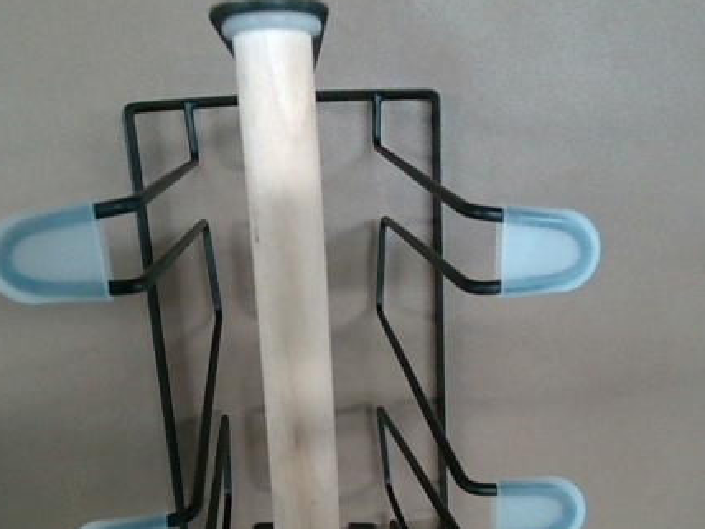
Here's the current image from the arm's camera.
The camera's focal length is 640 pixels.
Query: How far are pixel column 483, row 442 and pixel column 435, row 234 from each other in centimeters?
Result: approx. 10.8 cm
Query: Estimate depth: pixel column 435, row 234. Report lengths in centimeters.
Result: approx. 29.5 cm
Query: is pixel column 664, row 162 closer than 20 cm to the camera
True or false?
Result: false
Query: Distance of pixel column 611, row 50 relative to pixel column 106, row 510 in centimeters?
Result: approx. 31.9 cm
